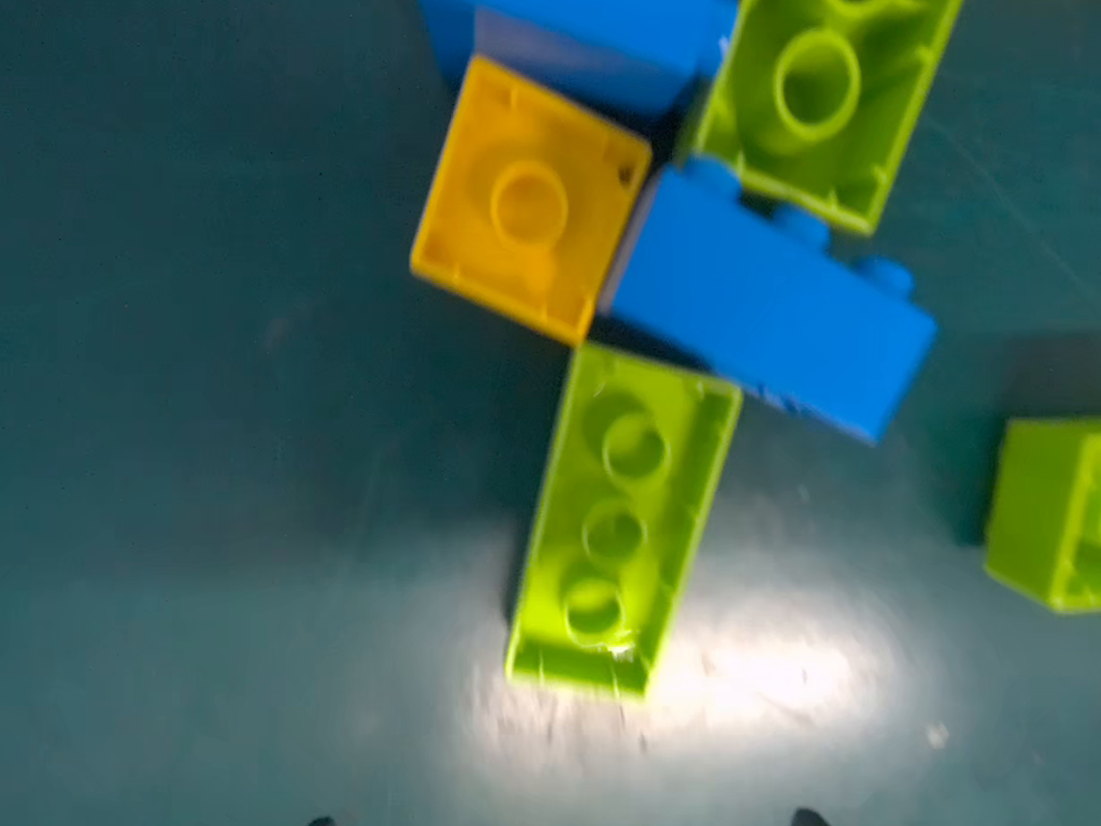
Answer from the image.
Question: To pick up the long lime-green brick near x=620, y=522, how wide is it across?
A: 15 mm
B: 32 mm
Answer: B

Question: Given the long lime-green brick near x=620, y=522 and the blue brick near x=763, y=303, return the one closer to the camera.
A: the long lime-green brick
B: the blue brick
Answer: B

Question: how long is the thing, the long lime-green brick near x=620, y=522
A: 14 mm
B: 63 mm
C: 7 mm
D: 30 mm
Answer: B

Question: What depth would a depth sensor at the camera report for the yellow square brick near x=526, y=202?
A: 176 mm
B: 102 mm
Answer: B

